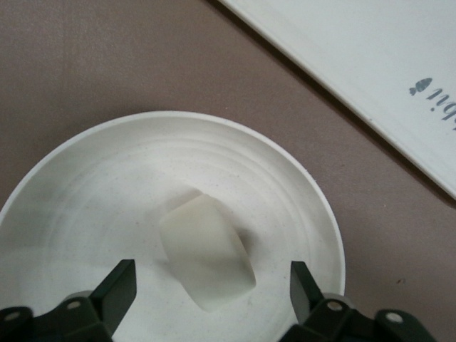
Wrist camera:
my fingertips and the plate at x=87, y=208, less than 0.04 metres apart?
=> no
